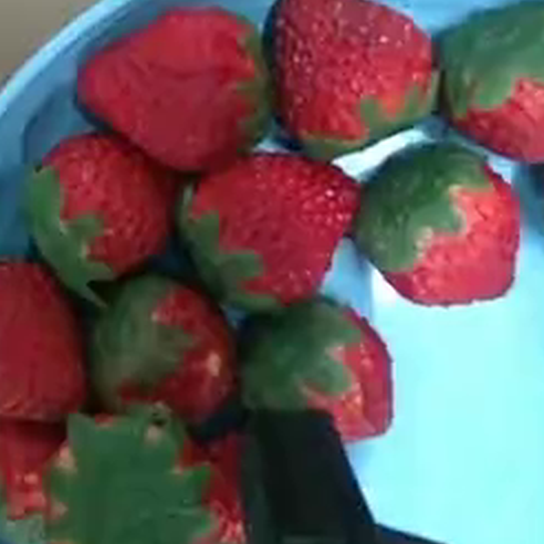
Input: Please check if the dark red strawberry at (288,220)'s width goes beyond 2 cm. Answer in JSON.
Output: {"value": true}
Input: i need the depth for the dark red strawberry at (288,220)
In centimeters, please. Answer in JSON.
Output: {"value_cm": 16.4}
